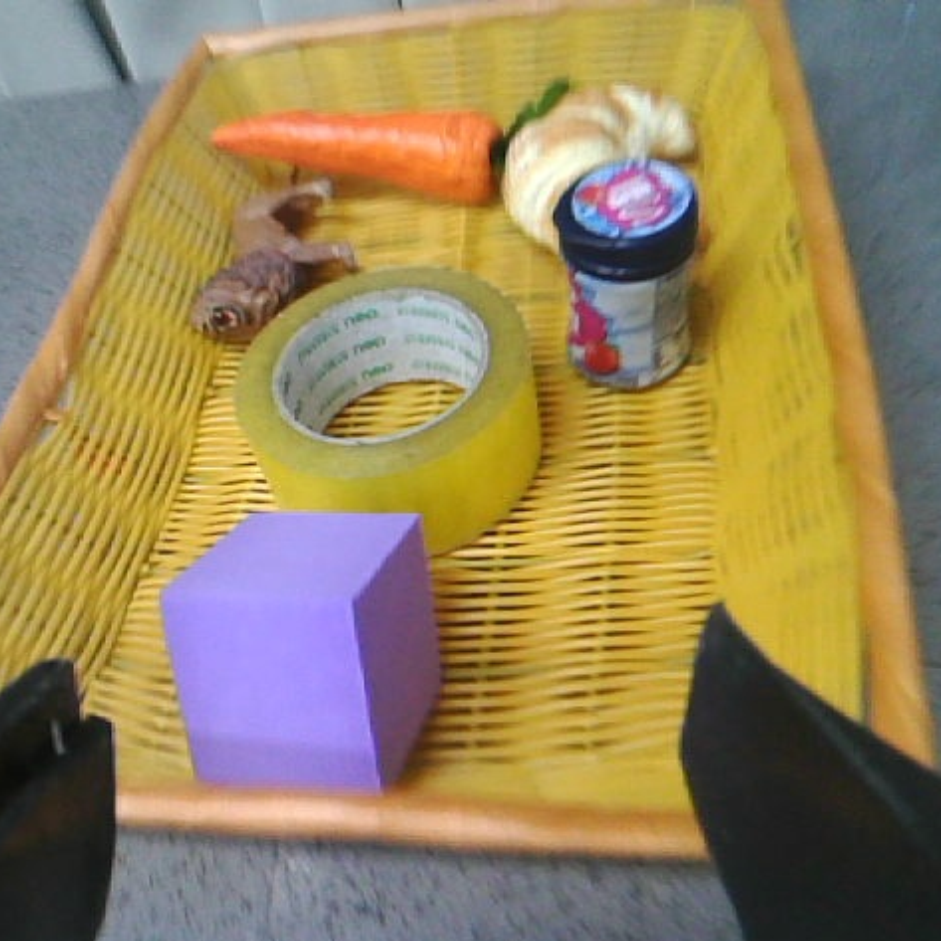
Query: Advance the TCP 0.092 m along its approach direction: would it remain short of the yellow basket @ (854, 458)?
A: Yes
B: No
Result: A
Query: How much does the wrist need to advance for the fingertips to be even with the carrot?
A: 0.666 m
B: 0.223 m
C: 0.385 m
Result: C
Query: Distance between end-effector fingertips and the jar?
A: 0.256 m
B: 0.131 m
Result: A
Query: If the hand keeps moving straight where it points, how far until the fingertips are level with the tape?
A: 1.122 m
B: 0.299 m
C: 0.580 m
Result: B
Query: Compute the distance from the fingertips to the purple block.
A: 0.385 m
B: 0.233 m
C: 0.141 m
Result: C
